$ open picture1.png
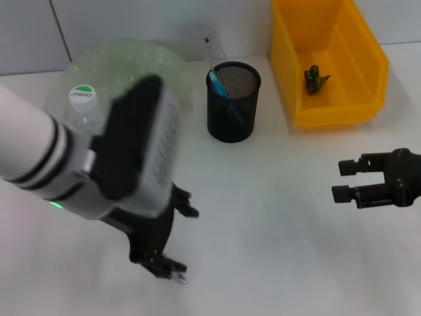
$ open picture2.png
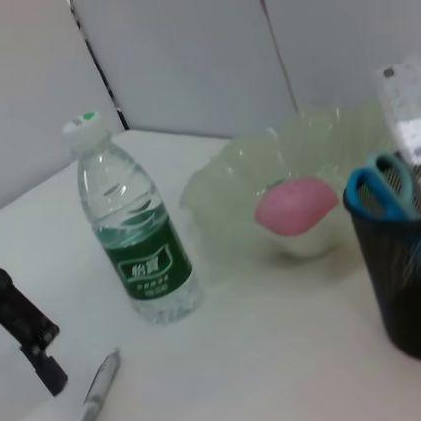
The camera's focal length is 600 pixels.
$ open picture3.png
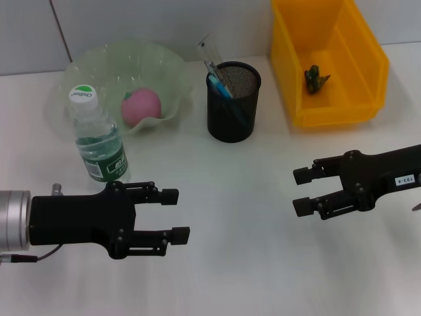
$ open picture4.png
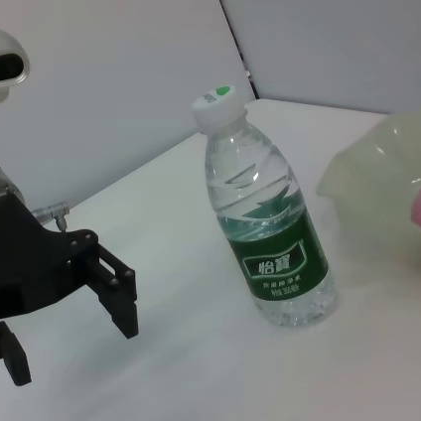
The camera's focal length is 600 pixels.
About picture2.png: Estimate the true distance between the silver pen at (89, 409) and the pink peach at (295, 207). Around 21.7 cm, point to point.
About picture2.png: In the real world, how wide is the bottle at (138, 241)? Close to 5.8 cm.
